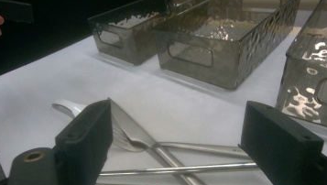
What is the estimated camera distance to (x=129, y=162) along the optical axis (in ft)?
0.721

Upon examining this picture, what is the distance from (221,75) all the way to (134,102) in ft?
0.445

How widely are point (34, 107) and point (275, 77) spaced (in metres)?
0.396

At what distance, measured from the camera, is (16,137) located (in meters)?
0.280

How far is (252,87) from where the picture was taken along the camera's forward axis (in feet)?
0.960

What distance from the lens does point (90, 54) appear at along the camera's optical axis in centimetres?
47.9

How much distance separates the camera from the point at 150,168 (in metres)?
0.210

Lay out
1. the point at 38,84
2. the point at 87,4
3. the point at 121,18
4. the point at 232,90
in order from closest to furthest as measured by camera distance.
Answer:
the point at 232,90 < the point at 38,84 < the point at 121,18 < the point at 87,4

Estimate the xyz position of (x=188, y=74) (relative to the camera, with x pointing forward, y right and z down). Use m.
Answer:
(0.334, 0.041, -0.029)

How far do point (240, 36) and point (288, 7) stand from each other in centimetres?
10.2

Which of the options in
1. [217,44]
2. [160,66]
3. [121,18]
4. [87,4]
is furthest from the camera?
[87,4]

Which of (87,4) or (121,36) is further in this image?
(87,4)

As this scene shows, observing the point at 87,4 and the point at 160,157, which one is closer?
the point at 160,157

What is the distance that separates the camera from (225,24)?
493 mm

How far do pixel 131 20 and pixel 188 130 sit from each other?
0.387m

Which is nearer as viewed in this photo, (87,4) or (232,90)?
(232,90)

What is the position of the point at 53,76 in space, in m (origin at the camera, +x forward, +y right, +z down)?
(0.419, -0.234, -0.034)

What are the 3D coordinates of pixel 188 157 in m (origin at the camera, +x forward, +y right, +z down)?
(0.215, 0.027, 0.070)

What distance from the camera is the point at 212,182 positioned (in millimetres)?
188

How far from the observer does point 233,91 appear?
29.0 cm

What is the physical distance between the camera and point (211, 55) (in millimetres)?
279

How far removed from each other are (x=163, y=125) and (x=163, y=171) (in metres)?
0.066
